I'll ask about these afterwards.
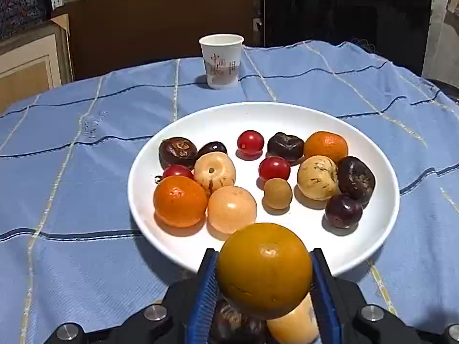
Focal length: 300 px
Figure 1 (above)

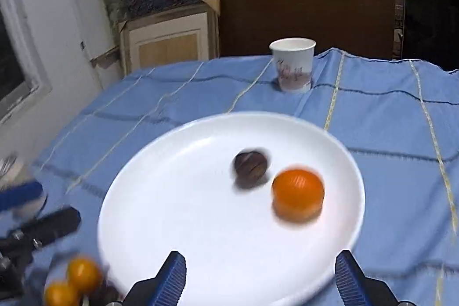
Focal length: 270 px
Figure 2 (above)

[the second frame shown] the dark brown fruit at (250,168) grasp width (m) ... 0.03
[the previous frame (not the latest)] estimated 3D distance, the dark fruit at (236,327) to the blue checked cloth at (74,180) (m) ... 0.26
